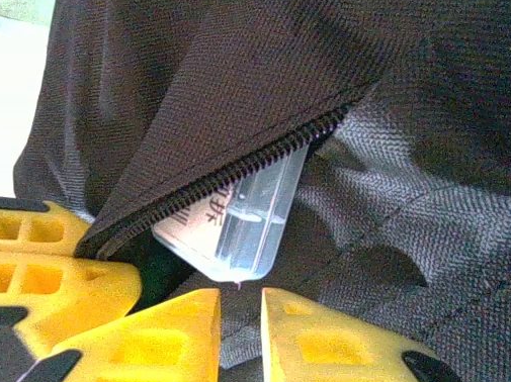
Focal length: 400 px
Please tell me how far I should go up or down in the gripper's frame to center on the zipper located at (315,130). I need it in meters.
up by 0.040
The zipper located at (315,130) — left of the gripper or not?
Nope
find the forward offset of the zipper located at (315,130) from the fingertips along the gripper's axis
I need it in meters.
0.012
